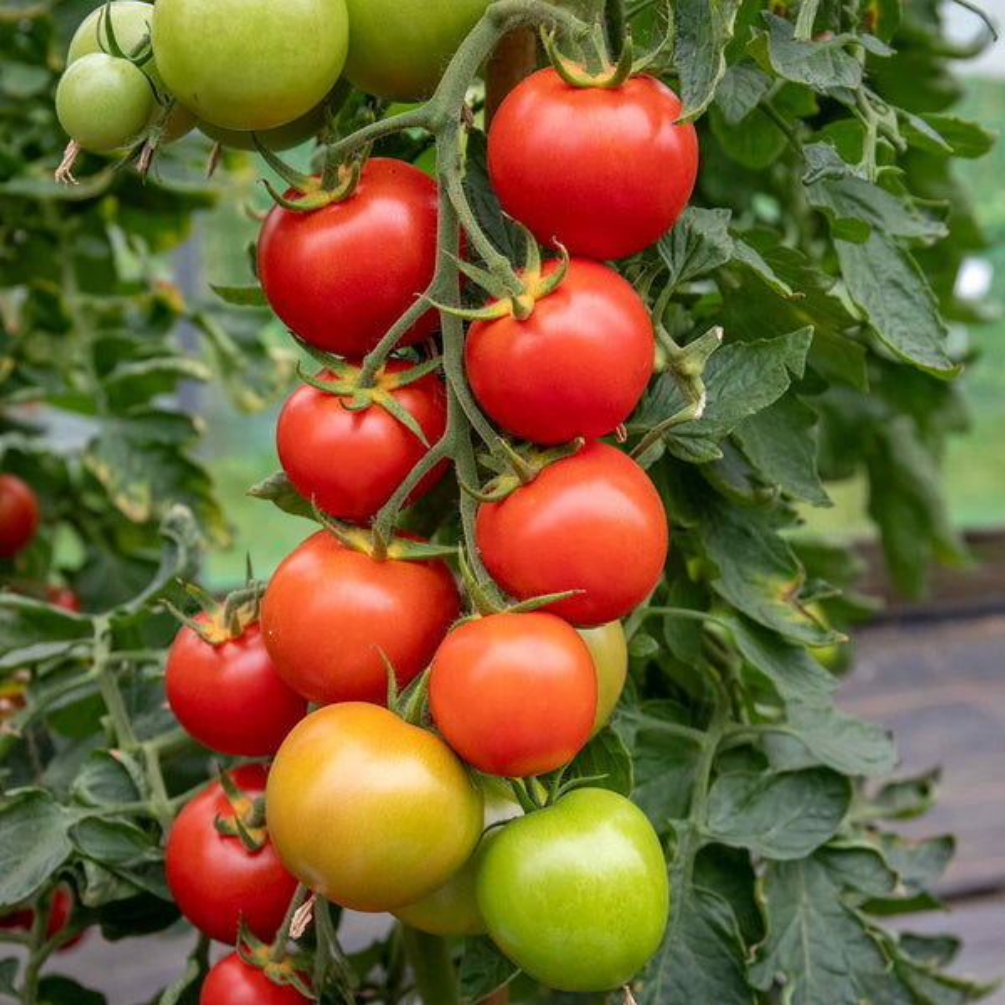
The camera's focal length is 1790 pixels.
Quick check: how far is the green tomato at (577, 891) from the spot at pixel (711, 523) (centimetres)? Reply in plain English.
I'd say 21.9 centimetres.
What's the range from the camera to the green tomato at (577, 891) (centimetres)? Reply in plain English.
The camera is 56.2 centimetres from the green tomato at (577, 891).
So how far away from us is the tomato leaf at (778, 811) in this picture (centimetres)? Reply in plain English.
75.3 centimetres from the camera.
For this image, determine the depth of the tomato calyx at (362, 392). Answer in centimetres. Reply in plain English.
Somewhere near 58.6 centimetres.
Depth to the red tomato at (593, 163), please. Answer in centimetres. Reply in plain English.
56.4 centimetres or so.
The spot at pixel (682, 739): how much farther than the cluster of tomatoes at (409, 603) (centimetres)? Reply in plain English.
19.4 centimetres farther.
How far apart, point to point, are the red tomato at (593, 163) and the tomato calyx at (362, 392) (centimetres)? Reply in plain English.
Roughly 10.5 centimetres.
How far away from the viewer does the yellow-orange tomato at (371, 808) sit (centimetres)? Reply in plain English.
It's about 54.4 centimetres away.
